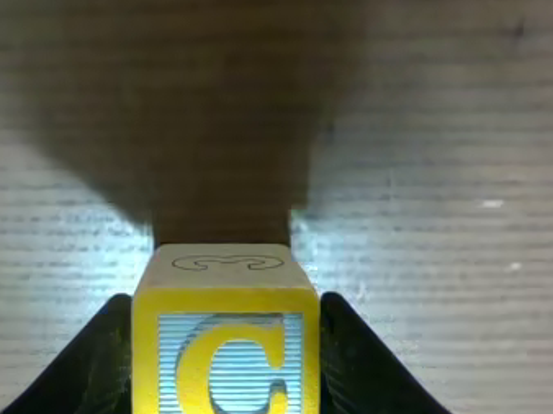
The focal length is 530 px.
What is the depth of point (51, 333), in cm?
12.2
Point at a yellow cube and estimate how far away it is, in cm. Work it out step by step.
Pixel: (224, 301)
Edge pixels: (133, 337), (318, 337)
Apparent span = 318 - 133 = 185 px
Physical span ≈ 2.8 cm
Distance from the camera = focal length * physical span / apparent span = 530 * 2.8 / 185 = 8.0 cm
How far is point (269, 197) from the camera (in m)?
0.11
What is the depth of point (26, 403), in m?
0.06
